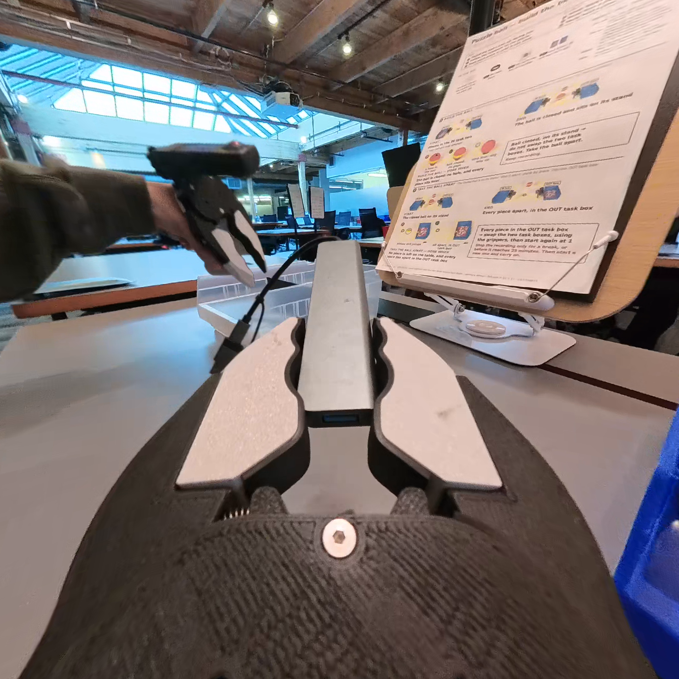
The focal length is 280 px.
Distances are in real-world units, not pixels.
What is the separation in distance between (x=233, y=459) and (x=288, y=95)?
19.541 feet

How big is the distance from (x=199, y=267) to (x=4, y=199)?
770 millimetres

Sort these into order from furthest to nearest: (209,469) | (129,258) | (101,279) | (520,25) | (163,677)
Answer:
(129,258) → (101,279) → (520,25) → (209,469) → (163,677)

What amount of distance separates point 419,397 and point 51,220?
41.2cm

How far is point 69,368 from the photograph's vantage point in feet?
1.343

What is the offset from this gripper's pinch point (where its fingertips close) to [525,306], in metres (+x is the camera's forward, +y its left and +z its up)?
(0.191, -0.219, 0.031)

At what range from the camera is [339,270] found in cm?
15.8

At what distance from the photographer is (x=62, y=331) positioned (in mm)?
555

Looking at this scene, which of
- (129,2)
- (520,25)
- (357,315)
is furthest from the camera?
(129,2)

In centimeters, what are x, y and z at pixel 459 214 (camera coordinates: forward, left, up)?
(41.3, -17.4, 18.1)

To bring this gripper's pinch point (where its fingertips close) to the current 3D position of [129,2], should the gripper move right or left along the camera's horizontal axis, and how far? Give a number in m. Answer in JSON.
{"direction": "left", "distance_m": 2.548}

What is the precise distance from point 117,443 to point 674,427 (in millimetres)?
388

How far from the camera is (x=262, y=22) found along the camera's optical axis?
12.960ft

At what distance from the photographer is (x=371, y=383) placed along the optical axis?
3.80 inches

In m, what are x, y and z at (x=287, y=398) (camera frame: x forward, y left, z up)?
(0.084, 0.015, -0.017)

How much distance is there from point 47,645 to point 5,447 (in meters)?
0.355

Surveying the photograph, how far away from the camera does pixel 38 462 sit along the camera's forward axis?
0.815 ft

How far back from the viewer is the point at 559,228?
326 millimetres

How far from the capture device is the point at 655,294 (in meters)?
1.377

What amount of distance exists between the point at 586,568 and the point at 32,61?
6.815 m

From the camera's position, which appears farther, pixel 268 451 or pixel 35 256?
pixel 35 256

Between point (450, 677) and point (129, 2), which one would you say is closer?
point (450, 677)

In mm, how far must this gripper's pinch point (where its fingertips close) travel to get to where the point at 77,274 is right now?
1207

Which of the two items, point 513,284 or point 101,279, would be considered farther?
point 101,279

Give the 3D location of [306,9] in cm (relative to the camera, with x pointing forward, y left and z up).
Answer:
(377.8, 44.3, 438.3)

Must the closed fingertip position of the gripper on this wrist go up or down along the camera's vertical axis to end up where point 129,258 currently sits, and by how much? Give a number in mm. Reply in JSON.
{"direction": "up", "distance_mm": 376}

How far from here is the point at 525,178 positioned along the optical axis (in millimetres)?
361
